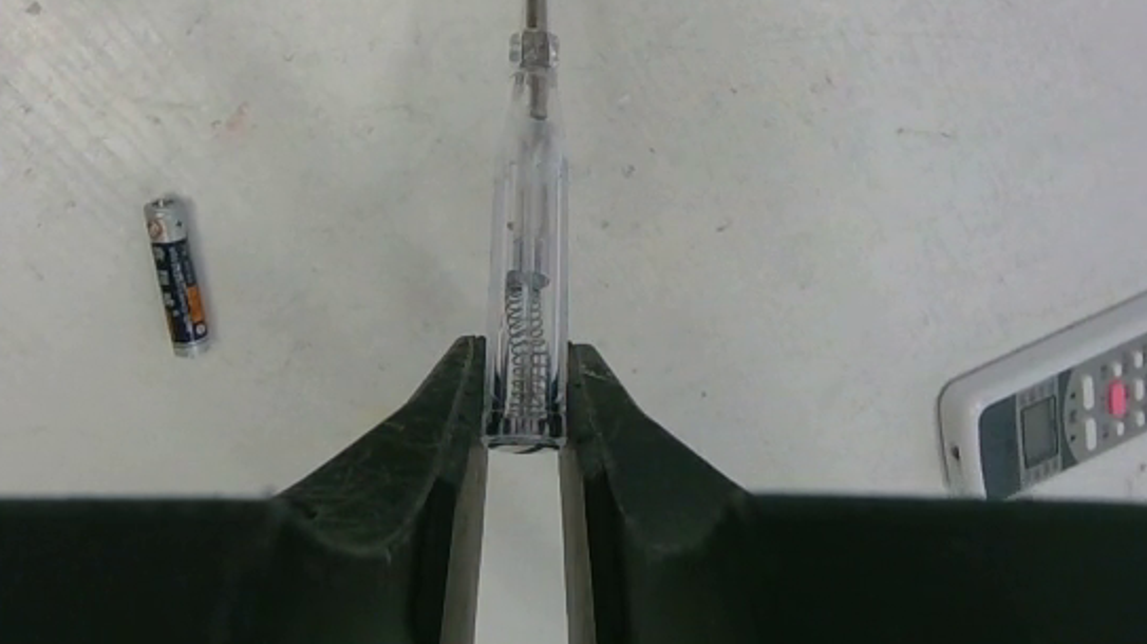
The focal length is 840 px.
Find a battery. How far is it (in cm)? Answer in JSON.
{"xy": [165, 220], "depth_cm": 21.4}
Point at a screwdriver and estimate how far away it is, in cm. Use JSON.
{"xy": [527, 296], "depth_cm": 13.1}
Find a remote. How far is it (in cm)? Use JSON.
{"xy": [1118, 374], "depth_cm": 30.8}
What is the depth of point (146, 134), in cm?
21.5
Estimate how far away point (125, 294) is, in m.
0.23
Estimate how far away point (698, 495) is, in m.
0.08
